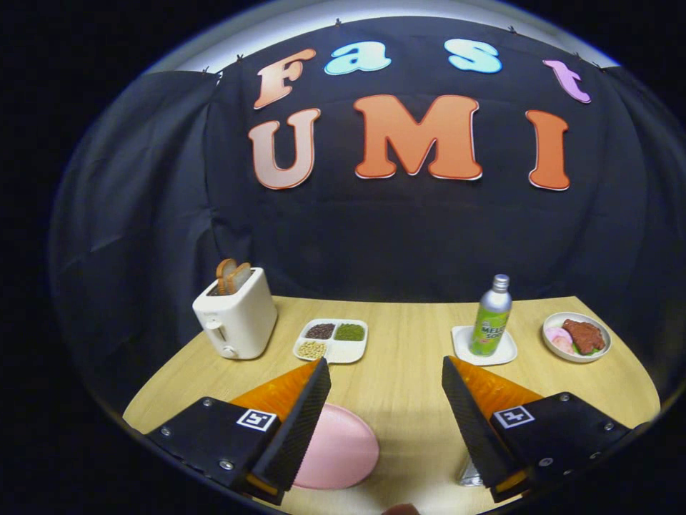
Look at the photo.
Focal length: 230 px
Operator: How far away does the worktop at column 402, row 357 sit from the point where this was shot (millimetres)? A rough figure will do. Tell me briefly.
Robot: I'd say 438 mm.
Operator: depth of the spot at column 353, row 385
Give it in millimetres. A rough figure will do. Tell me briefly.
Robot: I'd say 374 mm.
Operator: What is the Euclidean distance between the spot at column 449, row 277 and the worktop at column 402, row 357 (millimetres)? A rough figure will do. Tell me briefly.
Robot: About 375 mm, straight-line.
